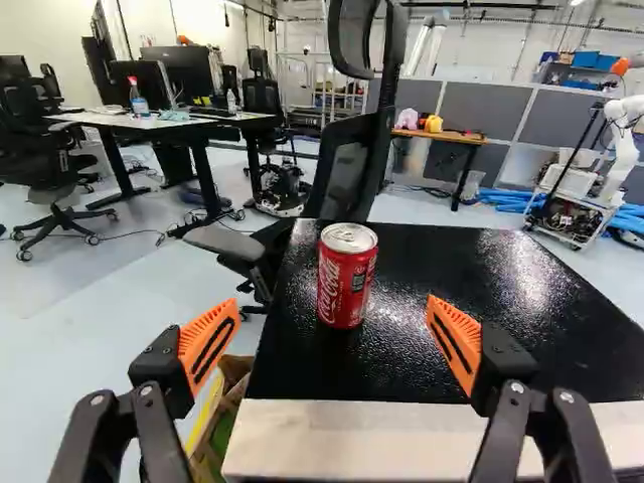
How far from the camera would you say the links at pixel column 504, row 433 is?
[1] 179 mm
[2] 43 mm
[3] 21 mm
[4] 88 mm
[4]

How far from the camera would you say the red can at pixel column 343, row 287 is?
[1] 333 mm
[2] 162 mm
[3] 478 mm
[4] 232 mm
[4]

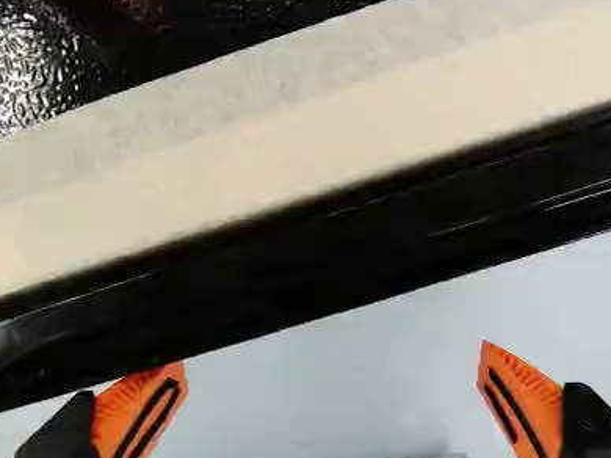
How far from the camera would you say point column 253, row 55 is?
[1] 133 mm
[2] 84 mm
[1]

How far from the camera would you say point column 159, row 234 is?
[1] 74 mm
[2] 132 mm
[2]

